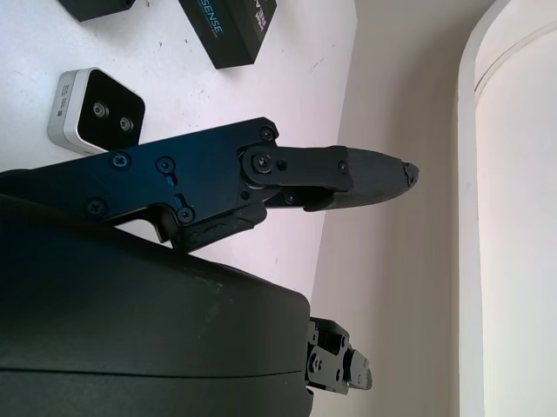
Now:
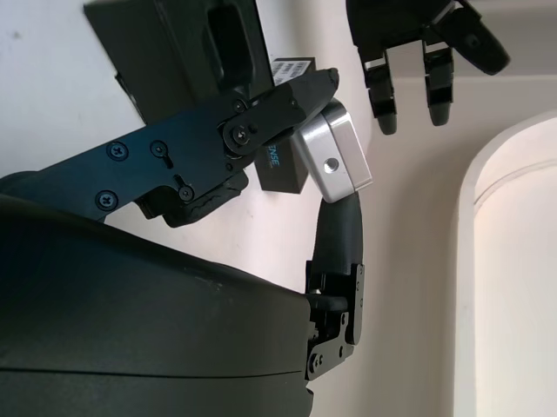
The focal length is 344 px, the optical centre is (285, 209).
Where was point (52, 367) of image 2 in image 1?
on the gripper
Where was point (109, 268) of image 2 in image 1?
on the gripper
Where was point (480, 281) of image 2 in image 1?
[486, 160]
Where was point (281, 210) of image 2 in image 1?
[247, 94]
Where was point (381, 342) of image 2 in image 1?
[388, 233]
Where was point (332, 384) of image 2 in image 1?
[343, 277]
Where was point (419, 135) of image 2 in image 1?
[413, 14]
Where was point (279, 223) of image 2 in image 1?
[247, 109]
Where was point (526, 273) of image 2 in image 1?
[535, 143]
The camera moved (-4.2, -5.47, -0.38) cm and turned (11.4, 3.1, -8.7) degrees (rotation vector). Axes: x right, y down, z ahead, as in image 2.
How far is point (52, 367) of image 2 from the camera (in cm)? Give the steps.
In image 1: it moves with the camera, so can't triangulate
Estimated depth ≈ 4.7 cm
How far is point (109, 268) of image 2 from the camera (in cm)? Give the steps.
In image 1: it moves with the camera, so can't triangulate
Estimated depth ≈ 5.4 cm
